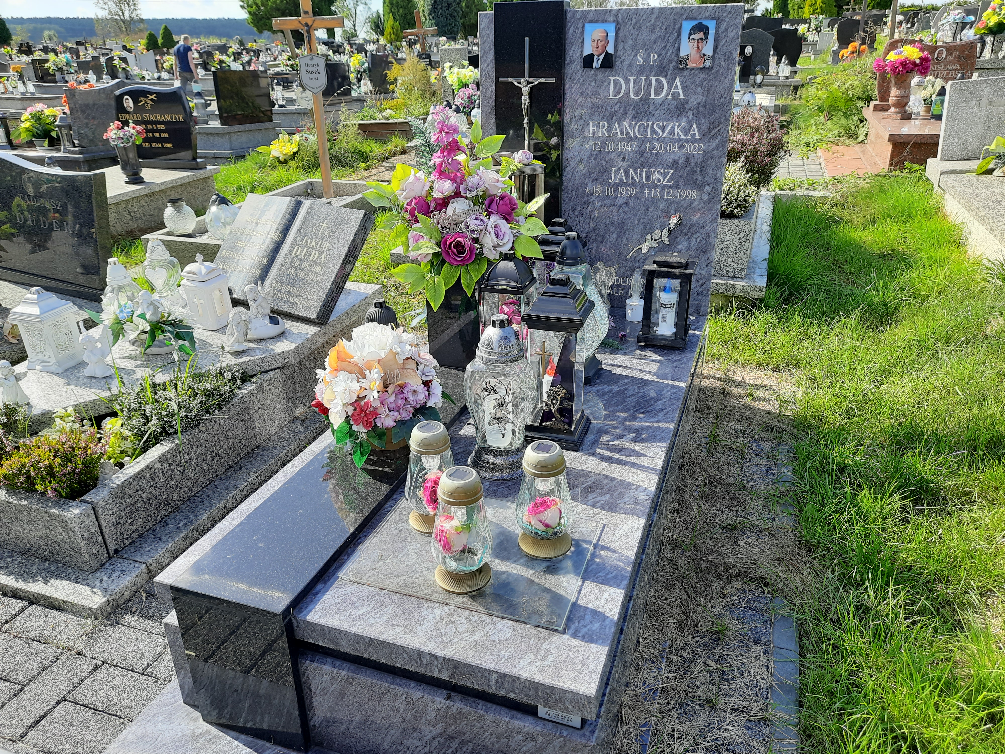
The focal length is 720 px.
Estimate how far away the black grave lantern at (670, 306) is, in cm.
222.1
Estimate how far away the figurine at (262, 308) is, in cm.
246.1
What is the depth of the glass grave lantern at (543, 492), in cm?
128.4
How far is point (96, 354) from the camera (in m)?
2.142
